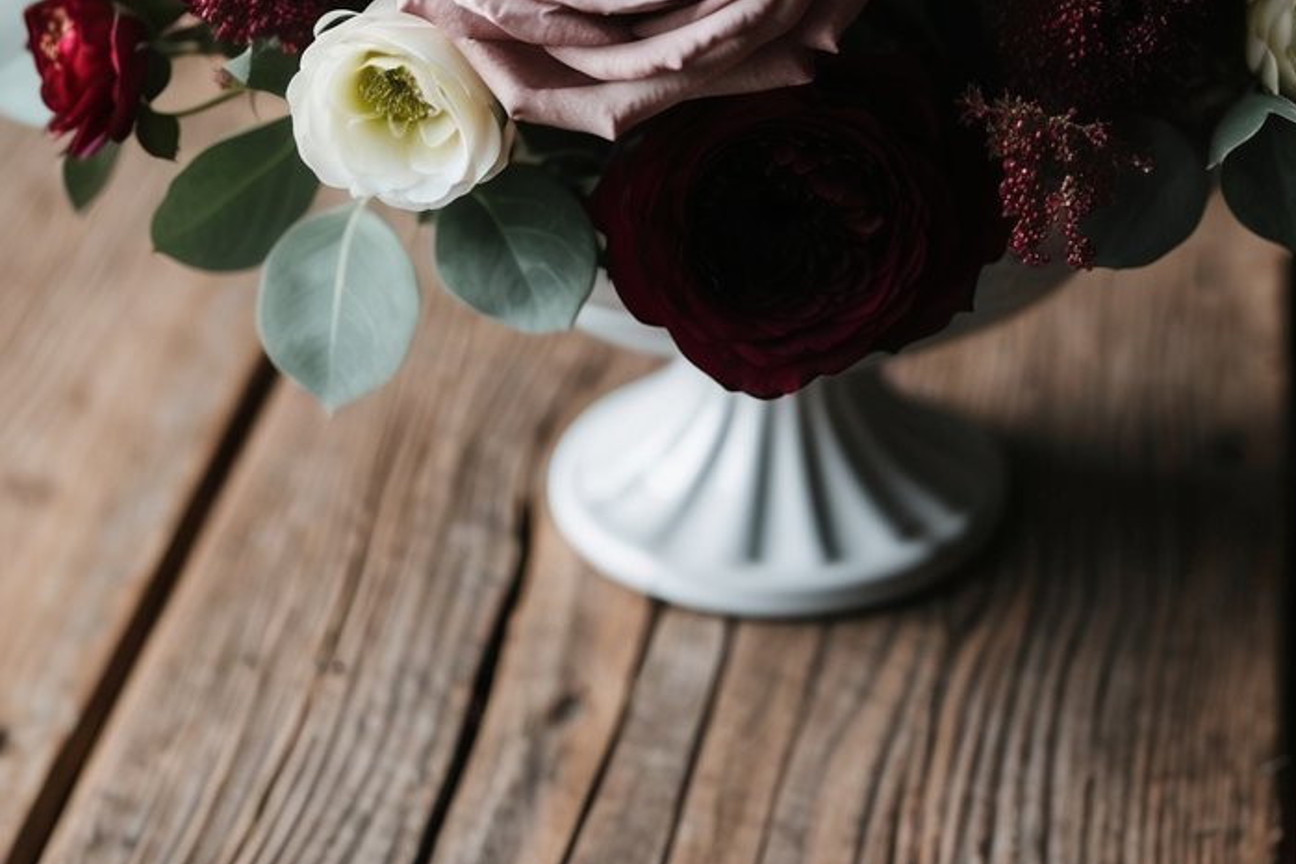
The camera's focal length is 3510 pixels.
Q1. Confirm or deny: the white rose near [395, 112] is wider than 2.1 cm.
A1. Yep.

Q2. Does the burgundy ranunculus near [801, 227] have a width larger than 10 cm?
A2. Nope.

Q3. How far from the white rose near [395, 112] is the burgundy ranunculus near [801, 227]? Give it in centimeters.
A3. 8.0 cm.

Q4. Depth comparison between the white pedestal vase and the white rose near [395, 112]: which is farther?
A4. The white pedestal vase.

